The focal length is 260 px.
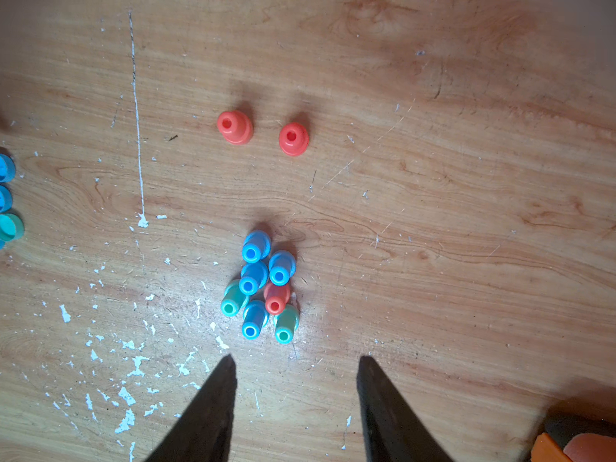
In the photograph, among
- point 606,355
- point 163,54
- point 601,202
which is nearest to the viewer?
point 163,54

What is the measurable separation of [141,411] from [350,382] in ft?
0.804

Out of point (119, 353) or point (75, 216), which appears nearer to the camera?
point (75, 216)

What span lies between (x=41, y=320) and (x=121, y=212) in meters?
0.158

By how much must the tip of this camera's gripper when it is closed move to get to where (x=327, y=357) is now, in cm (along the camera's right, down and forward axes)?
(2.3, 7.7, 18.4)

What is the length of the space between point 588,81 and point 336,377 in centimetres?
34.1

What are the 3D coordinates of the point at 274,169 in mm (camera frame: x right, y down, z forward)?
(-32, -54, 243)

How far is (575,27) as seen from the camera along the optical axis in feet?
0.714

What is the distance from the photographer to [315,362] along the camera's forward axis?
0.925 ft

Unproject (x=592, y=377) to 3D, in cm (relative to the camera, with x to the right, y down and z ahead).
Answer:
(29.0, 14.0, 28.0)

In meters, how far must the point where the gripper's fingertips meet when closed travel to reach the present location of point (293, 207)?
0.169

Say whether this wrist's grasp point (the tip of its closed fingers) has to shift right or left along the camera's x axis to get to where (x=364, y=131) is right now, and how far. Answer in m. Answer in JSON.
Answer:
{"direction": "right", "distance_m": 0.053}

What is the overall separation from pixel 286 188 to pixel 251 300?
4.49 inches

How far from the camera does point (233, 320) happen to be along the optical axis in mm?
274

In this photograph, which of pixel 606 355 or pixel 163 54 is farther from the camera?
pixel 606 355

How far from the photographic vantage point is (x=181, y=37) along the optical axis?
0.727 feet

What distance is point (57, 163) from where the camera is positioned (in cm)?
24.5

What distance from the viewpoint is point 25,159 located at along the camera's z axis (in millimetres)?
244

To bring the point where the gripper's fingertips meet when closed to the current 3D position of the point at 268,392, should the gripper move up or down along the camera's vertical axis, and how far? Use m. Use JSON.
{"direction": "down", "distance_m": 0.118}

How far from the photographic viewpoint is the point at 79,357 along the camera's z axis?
0.287 metres

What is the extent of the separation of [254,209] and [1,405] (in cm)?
38.8

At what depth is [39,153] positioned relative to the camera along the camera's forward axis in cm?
24.3

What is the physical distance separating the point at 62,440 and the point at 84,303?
0.585 ft

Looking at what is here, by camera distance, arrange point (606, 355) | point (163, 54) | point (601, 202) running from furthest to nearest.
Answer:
point (606, 355), point (601, 202), point (163, 54)

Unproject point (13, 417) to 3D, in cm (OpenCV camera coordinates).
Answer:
(-35.8, 21.1, 30.5)

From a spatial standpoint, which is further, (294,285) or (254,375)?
(254,375)

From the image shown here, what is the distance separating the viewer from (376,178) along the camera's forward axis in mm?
244
